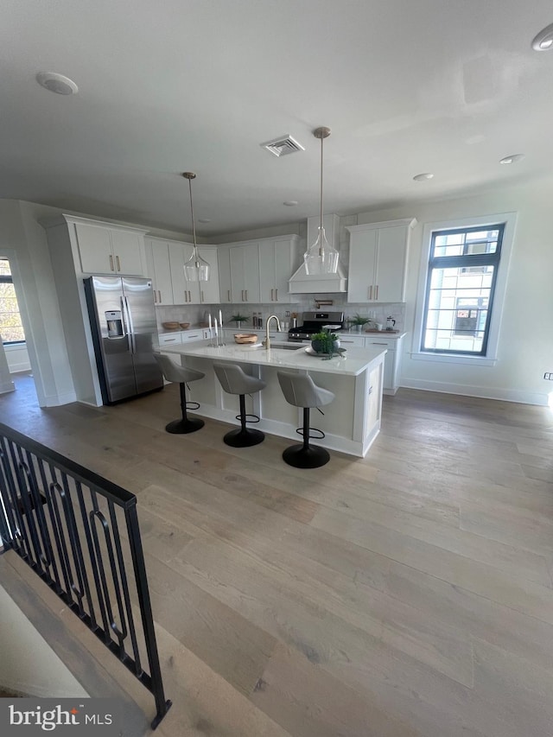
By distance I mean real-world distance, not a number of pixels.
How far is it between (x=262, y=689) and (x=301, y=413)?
7.05ft

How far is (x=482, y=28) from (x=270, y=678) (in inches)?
124

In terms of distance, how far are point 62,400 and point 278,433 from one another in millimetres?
3387

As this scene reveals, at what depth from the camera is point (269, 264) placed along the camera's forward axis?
5.48 m

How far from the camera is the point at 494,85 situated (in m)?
1.83

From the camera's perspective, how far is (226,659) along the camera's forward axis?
1.29 m

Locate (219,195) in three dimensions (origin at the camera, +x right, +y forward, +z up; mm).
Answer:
(-719, 3742, 2194)

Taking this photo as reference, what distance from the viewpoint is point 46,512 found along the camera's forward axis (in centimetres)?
220

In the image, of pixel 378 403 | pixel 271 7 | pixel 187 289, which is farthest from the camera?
pixel 187 289

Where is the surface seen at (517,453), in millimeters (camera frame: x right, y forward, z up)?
(2330, 2854, -820)

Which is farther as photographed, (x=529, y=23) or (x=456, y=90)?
(x=456, y=90)

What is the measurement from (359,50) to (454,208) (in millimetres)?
3375

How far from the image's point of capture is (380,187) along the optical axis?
3.62 meters

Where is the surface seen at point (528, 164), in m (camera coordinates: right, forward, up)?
(2.61, 3.05, 2.11)

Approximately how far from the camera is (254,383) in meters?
2.92

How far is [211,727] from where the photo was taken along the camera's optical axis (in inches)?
42.8

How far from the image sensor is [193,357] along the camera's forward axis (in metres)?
3.71

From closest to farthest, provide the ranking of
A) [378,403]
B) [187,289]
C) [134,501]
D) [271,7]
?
[134,501] < [271,7] < [378,403] < [187,289]

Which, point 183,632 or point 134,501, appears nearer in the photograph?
point 134,501

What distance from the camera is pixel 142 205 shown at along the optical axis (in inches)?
160

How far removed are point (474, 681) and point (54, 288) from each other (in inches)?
216

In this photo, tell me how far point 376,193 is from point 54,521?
14.7ft

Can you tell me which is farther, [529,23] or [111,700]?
[529,23]
